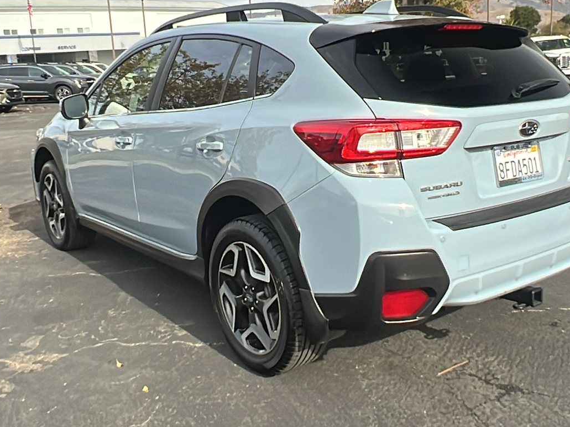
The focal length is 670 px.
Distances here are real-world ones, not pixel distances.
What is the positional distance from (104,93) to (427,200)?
2.86 m

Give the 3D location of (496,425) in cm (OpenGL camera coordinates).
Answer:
(90, -90, -284)

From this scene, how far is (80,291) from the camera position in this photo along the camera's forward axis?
15.3ft

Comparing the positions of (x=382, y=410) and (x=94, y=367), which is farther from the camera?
(x=94, y=367)

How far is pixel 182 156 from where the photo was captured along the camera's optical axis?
3673mm

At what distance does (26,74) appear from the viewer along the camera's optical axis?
27408 mm

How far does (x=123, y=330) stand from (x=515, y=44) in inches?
106

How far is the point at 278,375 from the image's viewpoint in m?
3.33

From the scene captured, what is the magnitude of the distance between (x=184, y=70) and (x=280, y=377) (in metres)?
1.85

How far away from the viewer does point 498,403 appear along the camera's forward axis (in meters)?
3.01

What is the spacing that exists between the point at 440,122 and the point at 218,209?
127 cm

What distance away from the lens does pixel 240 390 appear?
3.22m

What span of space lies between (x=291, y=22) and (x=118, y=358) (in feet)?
6.49

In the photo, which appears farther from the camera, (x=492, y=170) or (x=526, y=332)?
(x=526, y=332)

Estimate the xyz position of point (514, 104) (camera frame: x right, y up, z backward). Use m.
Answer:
(1.06, 0.50, -3.07)

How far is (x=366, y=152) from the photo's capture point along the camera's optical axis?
271 cm

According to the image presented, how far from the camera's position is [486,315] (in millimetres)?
3944

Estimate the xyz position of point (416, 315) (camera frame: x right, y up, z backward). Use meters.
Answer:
(0.55, -0.43, -2.82)

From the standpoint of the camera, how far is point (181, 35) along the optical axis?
410 cm

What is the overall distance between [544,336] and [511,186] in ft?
3.57
